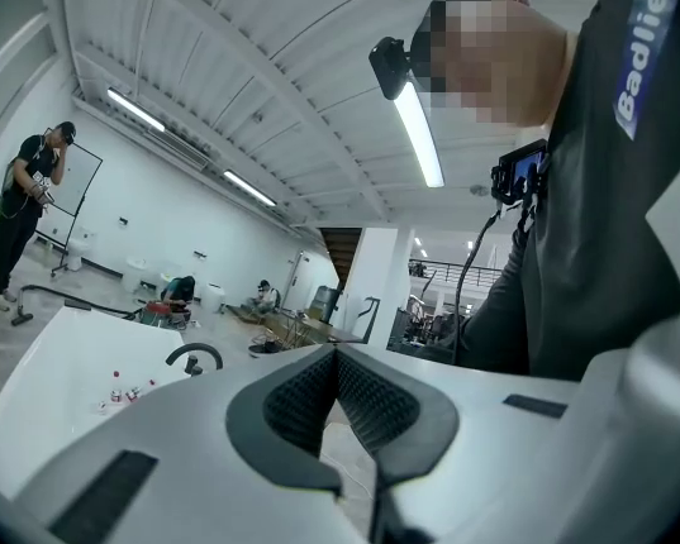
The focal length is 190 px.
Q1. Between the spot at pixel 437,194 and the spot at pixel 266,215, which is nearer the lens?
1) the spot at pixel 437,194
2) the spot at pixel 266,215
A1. 1) the spot at pixel 437,194

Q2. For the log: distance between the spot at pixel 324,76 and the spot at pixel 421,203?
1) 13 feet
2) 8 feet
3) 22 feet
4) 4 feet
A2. 2) 8 feet

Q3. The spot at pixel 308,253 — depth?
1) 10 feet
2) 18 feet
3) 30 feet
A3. 2) 18 feet

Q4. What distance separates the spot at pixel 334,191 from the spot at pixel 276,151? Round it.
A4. 4 feet.

